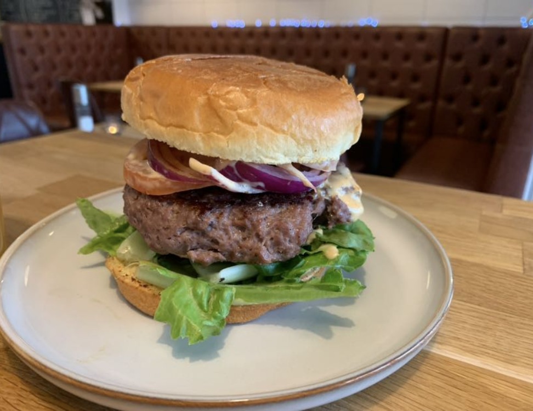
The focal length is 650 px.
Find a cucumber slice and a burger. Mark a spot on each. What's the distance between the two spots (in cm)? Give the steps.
Cucumber slice: pixel (225, 272), depth ≈ 29.1 cm
Burger: pixel (233, 192), depth ≈ 30.0 cm
Gap in the image plane ≈ 3.6 cm
Depth gap = 30.0 - 29.1 = 0.9 cm
Straight-line distance = √(gap in the image plane² + depth gap²) = √(3.6² + 0.9²) = 3.7 cm
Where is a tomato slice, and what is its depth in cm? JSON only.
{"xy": [150, 176], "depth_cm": 30.4}
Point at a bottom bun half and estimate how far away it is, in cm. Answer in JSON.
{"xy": [153, 292], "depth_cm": 28.7}
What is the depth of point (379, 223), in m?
0.377
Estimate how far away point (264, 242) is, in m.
0.291
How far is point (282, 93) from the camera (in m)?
0.284
